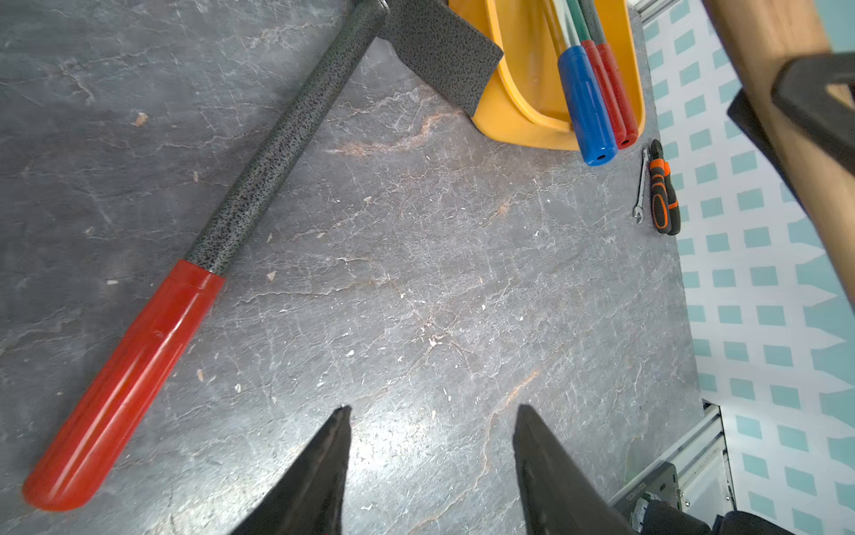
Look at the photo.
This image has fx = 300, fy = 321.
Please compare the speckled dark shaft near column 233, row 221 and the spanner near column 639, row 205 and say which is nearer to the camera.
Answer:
the speckled dark shaft
